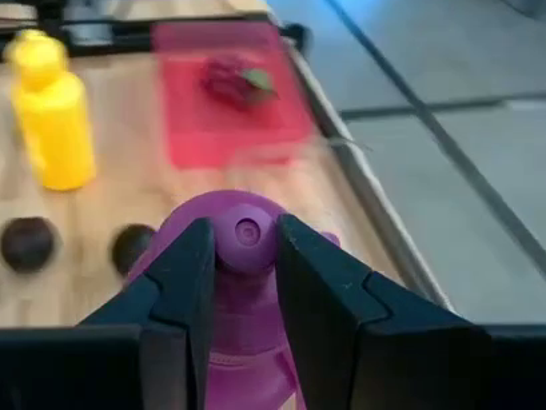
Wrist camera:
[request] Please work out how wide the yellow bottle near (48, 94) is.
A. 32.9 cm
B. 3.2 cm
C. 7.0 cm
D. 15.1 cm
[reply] C
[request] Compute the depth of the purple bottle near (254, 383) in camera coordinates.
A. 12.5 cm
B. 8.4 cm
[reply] A
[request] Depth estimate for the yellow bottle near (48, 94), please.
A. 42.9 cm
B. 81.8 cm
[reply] A
